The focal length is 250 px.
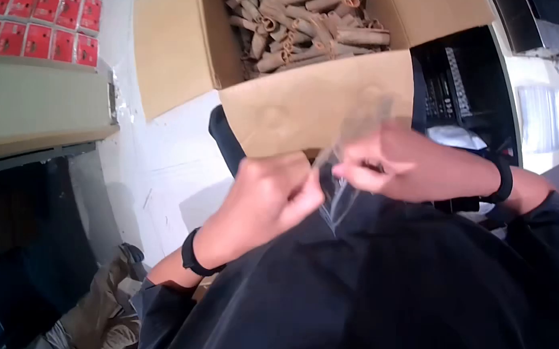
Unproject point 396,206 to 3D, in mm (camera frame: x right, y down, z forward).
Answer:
(160, 44, 310)

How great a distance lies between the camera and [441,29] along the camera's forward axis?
25.9 cm

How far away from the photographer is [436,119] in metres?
0.674

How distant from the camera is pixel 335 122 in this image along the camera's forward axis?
0.397 m

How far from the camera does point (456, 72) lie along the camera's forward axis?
70.5cm

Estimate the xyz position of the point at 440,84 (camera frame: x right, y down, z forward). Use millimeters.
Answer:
(463, -271, 576)

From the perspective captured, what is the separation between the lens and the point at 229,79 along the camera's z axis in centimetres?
52.1

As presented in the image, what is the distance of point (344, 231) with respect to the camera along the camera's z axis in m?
0.293

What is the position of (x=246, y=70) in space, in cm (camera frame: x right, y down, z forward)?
(-8.9, -26.0, 58.2)

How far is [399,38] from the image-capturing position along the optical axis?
13.96 inches

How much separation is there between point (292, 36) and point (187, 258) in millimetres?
467

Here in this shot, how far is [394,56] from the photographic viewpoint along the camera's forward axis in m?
0.334

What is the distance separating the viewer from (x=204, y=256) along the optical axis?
10.44 inches
